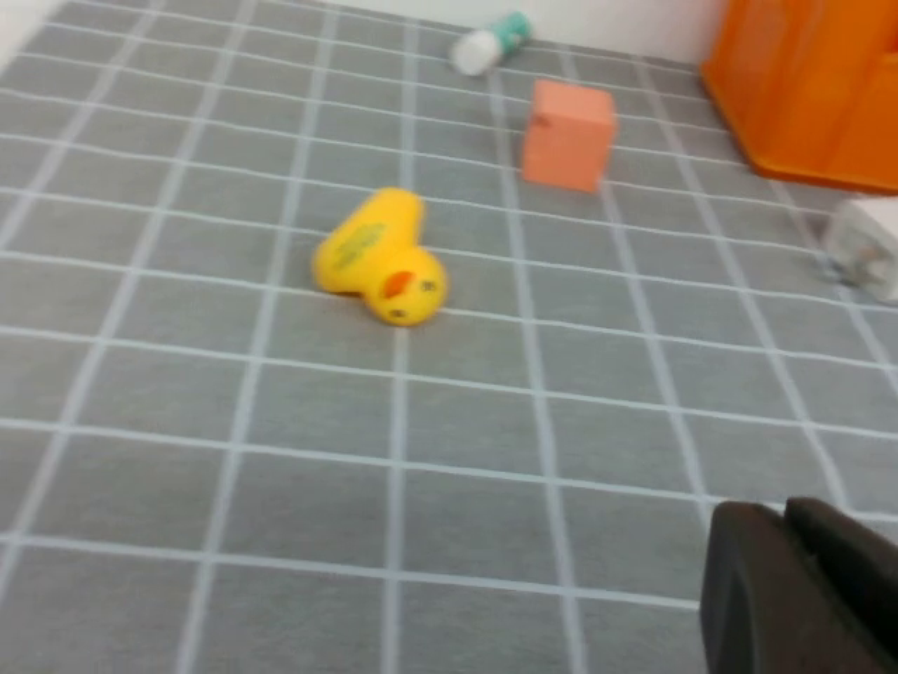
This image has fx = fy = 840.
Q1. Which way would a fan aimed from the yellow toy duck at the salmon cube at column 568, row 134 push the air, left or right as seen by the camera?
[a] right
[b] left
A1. a

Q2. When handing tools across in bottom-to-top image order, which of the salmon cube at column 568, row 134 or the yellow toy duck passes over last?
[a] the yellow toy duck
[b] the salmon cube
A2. b

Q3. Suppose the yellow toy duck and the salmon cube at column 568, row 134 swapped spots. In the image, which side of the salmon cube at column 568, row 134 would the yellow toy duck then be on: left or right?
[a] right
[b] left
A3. a

